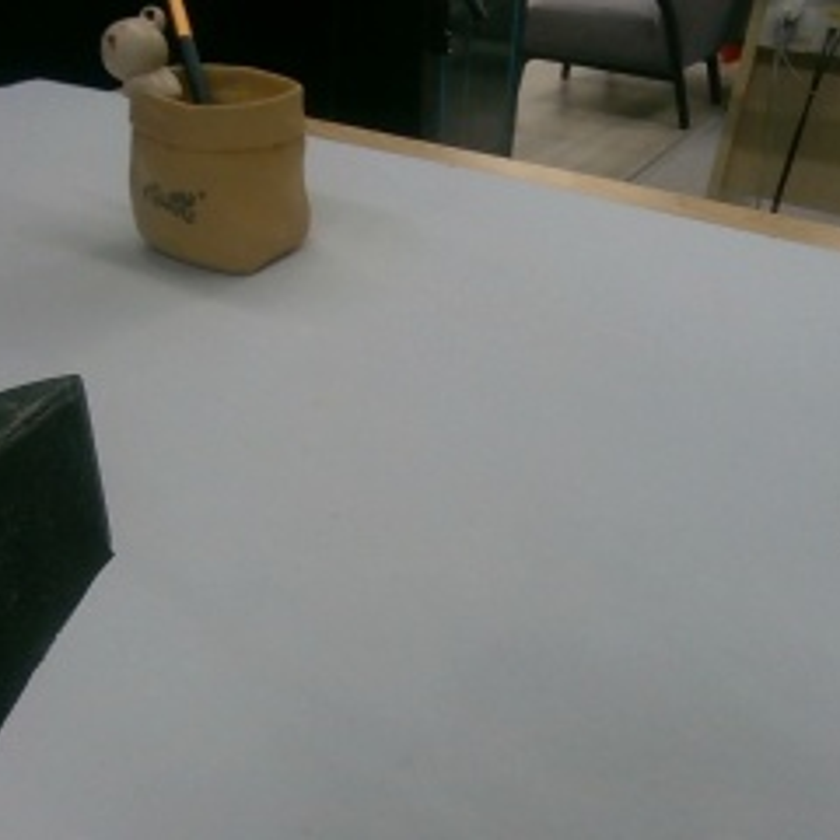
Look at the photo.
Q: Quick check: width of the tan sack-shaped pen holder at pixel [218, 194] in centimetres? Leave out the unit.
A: 7.8
